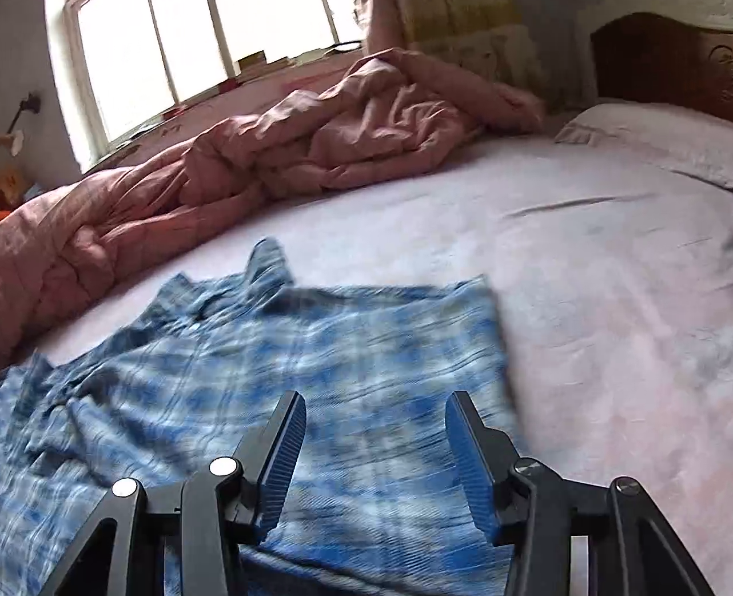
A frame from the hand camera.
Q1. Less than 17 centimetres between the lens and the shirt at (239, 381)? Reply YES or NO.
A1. NO

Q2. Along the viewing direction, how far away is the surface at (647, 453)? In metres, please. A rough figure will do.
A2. 0.12

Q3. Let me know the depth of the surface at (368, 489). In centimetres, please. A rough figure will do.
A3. 15

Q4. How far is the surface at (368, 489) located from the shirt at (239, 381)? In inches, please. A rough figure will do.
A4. 6

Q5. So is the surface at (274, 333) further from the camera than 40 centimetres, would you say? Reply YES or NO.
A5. NO

